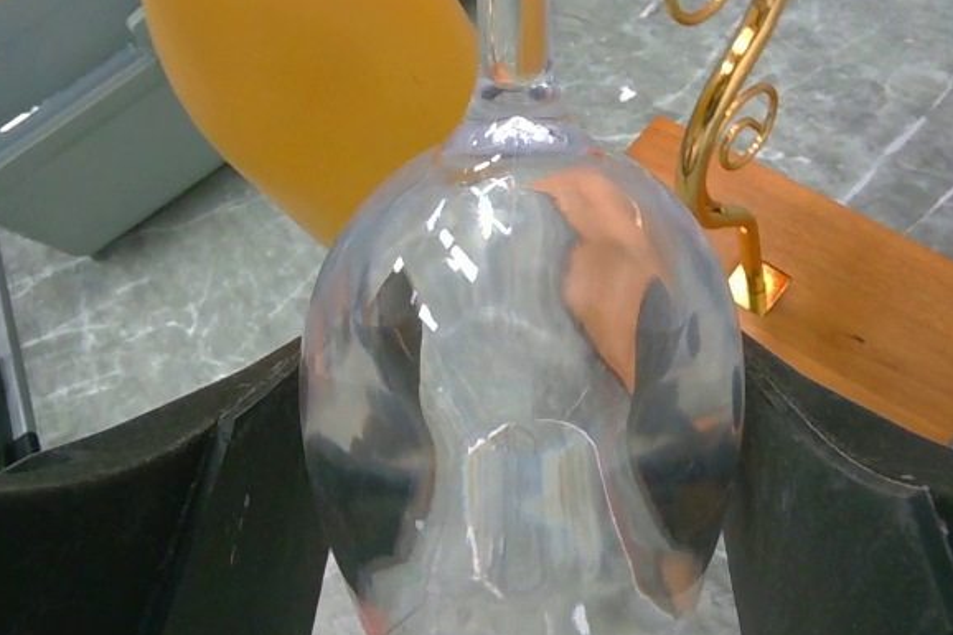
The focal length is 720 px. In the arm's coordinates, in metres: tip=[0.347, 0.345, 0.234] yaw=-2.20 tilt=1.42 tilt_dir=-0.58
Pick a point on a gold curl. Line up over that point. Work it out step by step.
Gold curl: pixel (714, 131)
Where the gripper would land: (532, 333)
Gap right in the picture ≈ 0.041 m
Gap up in the picture ≈ 0.081 m
Picture right, in the arm's axes = (cos(yaw), sin(yaw)) = (cos(-2.20), sin(-2.20)) = (-0.589, -0.808)
Picture up, in the arm's axes = (-sin(yaw), cos(yaw)) = (0.808, -0.589)
Move = gap right * picture right + gap up * picture up = 0.041 * (-0.589, -0.808) + 0.081 * (0.808, -0.589) = (0.041, -0.081) m
New position = tip + move = (0.347, 0.345) + (0.041, -0.081) = (0.388, 0.264) m
Distance to move = sqrt(0.041^2 + (-0.081)^2) = 0.091 m
Lined up before moving (within 0.02 m)? 0.091 >= 0.02, so no
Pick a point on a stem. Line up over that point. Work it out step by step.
Stem: pixel (515, 81)
Where the gripper would land: (532, 333)
Gap right in the picture ≈ 0.018 m, ignoring height (the point only appears left of the landing spot because of the viewpoint)
Gap up in the picture ≈ 0.008 m
Picture right, in the arm's axes = (cos(yaw), sin(yaw)) = (cos(-2.20), sin(-2.20)) = (-0.589, -0.808)
Picture up, in the arm's axes = (-sin(yaw), cos(yaw)) = (0.808, -0.589)
Move = gap right * picture right + gap up * picture up = 0.018 * (-0.589, -0.808) + 0.008 * (0.808, -0.589) = (-0.004, -0.019) m
New position = tip + move = (0.347, 0.345) + (-0.004, -0.019) = (0.343, 0.326) m
Distance to move = sqrt((-0.004)^2 + (-0.019)^2) = 0.019 m
Lined up before moving (within 0.02 m)? 0.019 < 0.02, so yes
